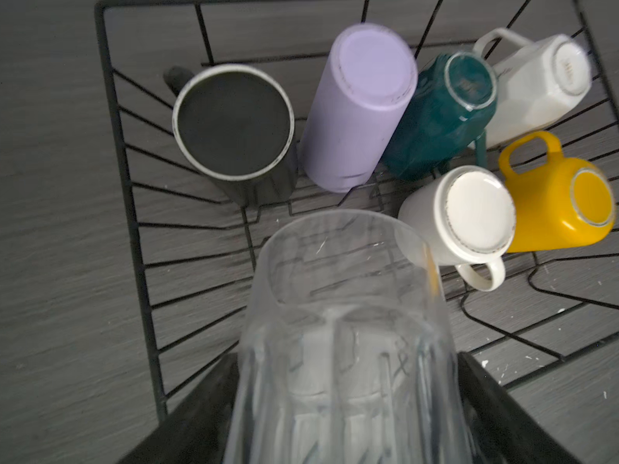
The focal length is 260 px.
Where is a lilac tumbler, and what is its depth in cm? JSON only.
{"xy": [370, 76], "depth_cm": 16.7}
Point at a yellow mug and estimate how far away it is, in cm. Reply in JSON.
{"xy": [563, 197], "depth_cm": 22.8}
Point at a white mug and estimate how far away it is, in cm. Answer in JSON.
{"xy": [460, 211], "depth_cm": 22.1}
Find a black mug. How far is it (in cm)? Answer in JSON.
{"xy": [233, 113], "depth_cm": 18.0}
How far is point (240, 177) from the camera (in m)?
0.172
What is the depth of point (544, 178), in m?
0.241
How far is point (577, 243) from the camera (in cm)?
23.8
